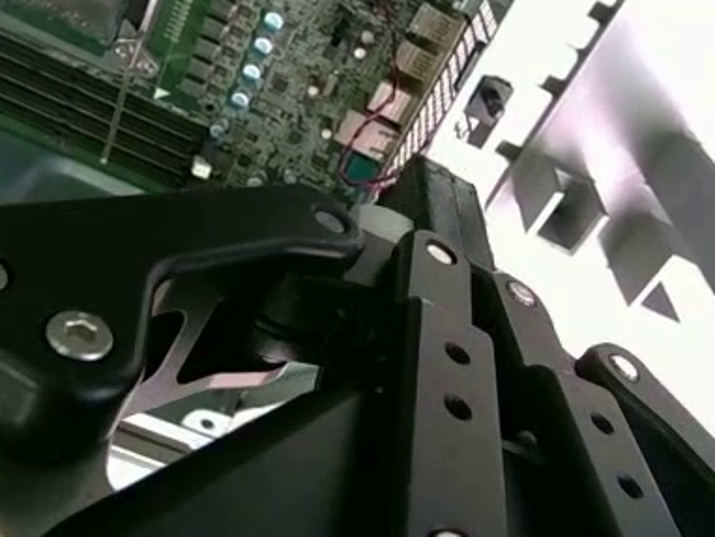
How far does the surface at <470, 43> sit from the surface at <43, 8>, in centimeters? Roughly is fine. Estimated: 20cm.
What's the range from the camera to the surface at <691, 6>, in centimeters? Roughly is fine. Roughly 33cm from the viewpoint.
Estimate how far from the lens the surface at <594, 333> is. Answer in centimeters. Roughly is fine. Maybe 44cm.
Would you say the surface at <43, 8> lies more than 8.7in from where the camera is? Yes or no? Yes
